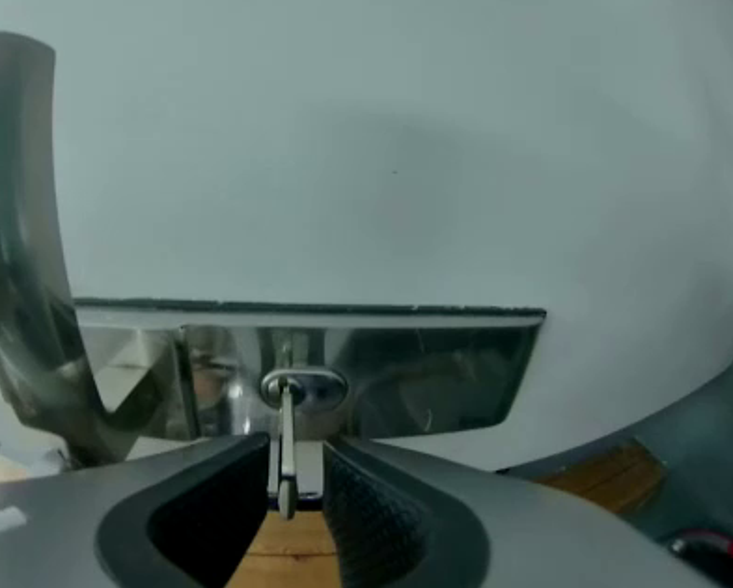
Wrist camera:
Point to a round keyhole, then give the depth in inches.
[303, 389], 5.0 inches
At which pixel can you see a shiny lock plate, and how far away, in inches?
[452, 370], 5.6 inches
